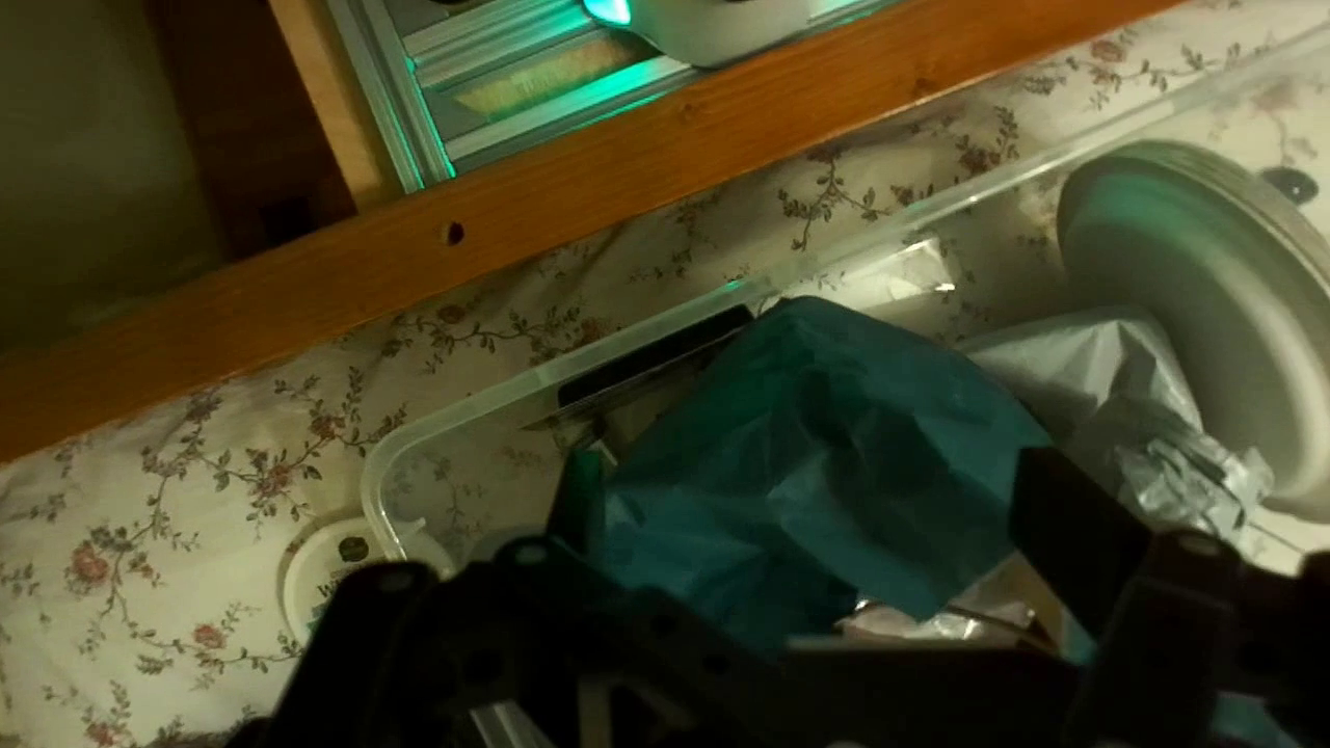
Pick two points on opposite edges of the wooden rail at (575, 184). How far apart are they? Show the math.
Physical size ≈ 6.2 cm
Endpoints: (558, 140), (594, 231)
Size in the image = √((594 − 558)² + (231 − 140)²) = 98 px
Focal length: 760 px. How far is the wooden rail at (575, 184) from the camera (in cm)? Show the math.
Distance = focal length × physical size ÷ size in the image = 760 × 6.2 ÷ 98 = 48.1 cm
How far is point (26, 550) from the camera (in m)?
0.655
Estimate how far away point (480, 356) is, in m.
0.628
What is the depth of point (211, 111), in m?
1.432
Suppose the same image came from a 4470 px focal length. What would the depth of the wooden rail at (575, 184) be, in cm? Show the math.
Distance = focal length × physical size ÷ size in the image = 4470 × 6.2 ÷ 98 = 282.8 cm
